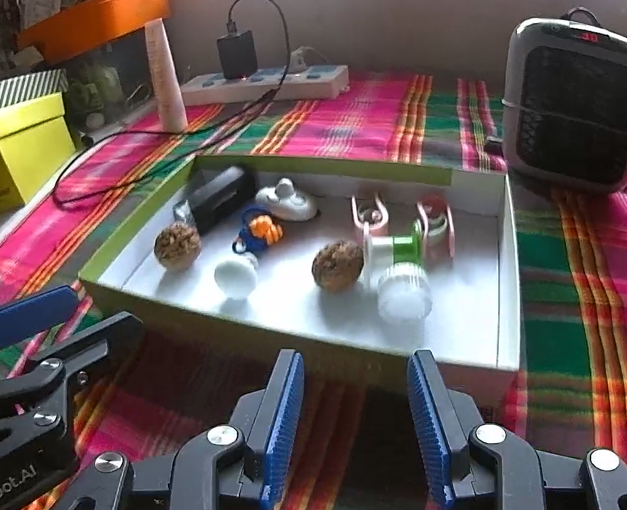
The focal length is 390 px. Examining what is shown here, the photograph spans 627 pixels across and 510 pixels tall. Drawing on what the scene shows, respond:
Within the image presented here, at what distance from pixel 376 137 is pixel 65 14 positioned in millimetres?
517

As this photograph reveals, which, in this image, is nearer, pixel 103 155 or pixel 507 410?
pixel 507 410

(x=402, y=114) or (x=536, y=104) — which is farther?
(x=402, y=114)

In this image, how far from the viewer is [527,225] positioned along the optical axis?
0.238 m

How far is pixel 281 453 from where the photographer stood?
81 mm

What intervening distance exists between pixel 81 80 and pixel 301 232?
53.8cm

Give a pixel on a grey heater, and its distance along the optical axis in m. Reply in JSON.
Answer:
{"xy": [578, 104], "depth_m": 0.214}

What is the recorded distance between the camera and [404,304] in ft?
0.602

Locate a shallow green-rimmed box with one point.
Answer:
(506, 283)

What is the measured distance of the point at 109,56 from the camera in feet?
1.635

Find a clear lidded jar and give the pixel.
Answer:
[405,290]

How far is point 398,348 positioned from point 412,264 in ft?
0.141

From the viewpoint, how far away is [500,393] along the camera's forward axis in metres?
0.139

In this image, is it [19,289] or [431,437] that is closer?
[431,437]

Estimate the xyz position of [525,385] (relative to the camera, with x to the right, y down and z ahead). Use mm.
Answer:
(99, 62, 156)

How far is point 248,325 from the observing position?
163 mm

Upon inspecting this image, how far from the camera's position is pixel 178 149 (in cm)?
40.4

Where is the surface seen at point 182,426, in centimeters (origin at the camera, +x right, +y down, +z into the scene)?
(-6.5, 8.2, 16.8)

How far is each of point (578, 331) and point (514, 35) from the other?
21.7cm

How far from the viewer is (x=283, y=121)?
409 mm

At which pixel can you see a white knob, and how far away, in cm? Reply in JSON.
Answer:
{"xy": [235, 277], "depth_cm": 21.1}
